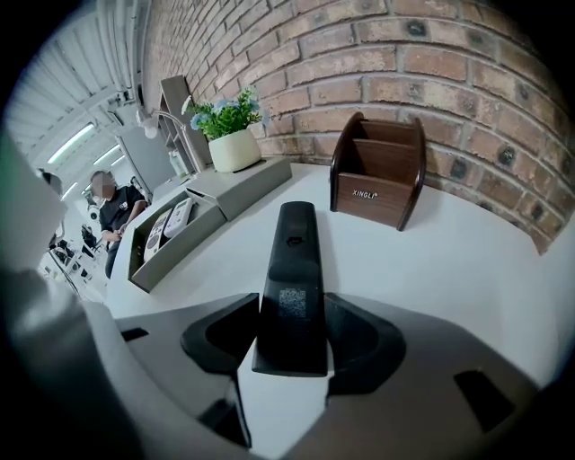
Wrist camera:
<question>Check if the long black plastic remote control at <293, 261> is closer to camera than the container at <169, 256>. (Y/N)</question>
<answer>Y</answer>
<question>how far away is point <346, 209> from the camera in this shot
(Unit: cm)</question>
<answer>17.8 centimeters</answer>
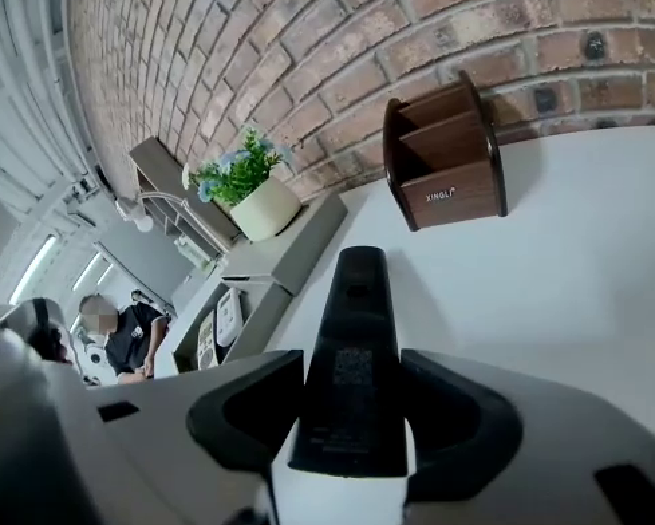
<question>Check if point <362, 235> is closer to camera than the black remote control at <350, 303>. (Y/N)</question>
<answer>N</answer>
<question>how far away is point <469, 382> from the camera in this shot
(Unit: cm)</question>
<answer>5.9 centimeters</answer>
